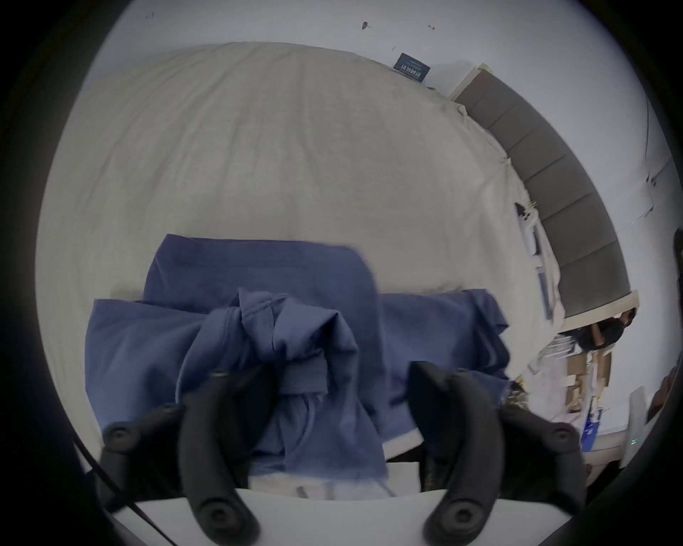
### What depth would a depth sensor at the camera report for point column 295, row 233?
1) 3 in
2) 31 in
3) 7 in
4) 14 in
3)

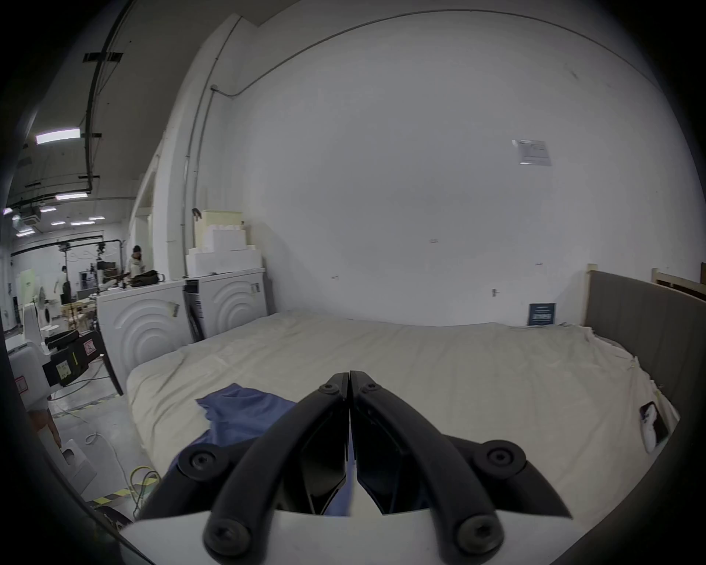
### What depth would a depth sensor at the camera report for point column 432, row 258?
1) 151 in
2) 66 in
3) 43 in
4) 100 in
3)

